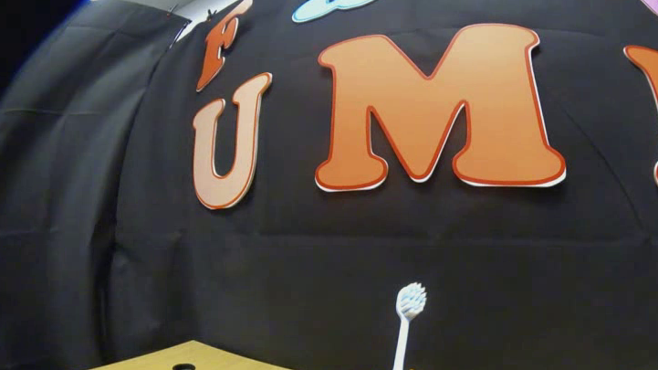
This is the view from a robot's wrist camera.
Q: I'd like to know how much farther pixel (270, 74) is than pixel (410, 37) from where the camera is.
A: Approximately 0.154 m.
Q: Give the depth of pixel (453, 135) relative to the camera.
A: Approximately 0.377 m.
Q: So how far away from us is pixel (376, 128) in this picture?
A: Approximately 0.440 m.
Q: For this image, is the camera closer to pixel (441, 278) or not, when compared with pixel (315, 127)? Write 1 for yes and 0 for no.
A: 1
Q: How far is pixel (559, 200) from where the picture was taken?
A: Approximately 0.295 m.
